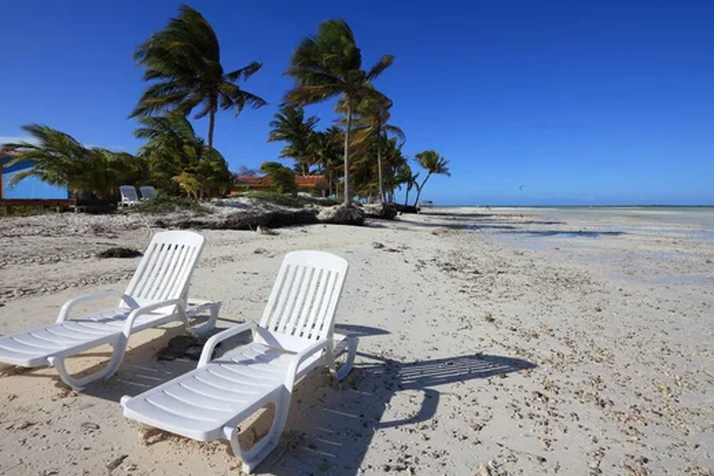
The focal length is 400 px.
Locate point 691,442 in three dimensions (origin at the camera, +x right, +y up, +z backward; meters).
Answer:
(2.24, -1.36, -2.65)

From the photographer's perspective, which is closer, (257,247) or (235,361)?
(235,361)

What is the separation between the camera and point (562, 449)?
2.57 meters

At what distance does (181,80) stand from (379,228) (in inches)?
480

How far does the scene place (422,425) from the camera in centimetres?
282

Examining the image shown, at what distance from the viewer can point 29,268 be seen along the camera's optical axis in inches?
279

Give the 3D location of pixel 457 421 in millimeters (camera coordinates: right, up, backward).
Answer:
(725, -1312, -2866)

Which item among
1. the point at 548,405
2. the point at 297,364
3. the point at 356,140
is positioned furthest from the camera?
the point at 356,140

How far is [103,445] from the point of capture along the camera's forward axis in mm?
2523

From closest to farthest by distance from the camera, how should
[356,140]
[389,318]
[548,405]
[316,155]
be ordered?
[548,405]
[389,318]
[356,140]
[316,155]

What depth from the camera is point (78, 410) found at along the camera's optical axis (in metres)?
2.88

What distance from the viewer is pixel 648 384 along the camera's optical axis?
3470 millimetres

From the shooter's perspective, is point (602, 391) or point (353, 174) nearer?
point (602, 391)

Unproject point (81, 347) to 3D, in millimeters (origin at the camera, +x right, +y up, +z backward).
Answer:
(-2075, -823, -3064)

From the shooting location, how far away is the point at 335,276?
3.55 metres

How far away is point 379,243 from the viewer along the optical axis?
12.7 m

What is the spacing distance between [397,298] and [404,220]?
2278 centimetres

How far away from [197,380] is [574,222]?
32843 mm

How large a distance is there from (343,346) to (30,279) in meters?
5.81

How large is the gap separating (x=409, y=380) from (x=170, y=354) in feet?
7.44

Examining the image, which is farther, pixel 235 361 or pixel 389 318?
pixel 389 318

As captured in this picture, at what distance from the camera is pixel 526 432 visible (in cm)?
274

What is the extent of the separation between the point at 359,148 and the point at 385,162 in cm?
944
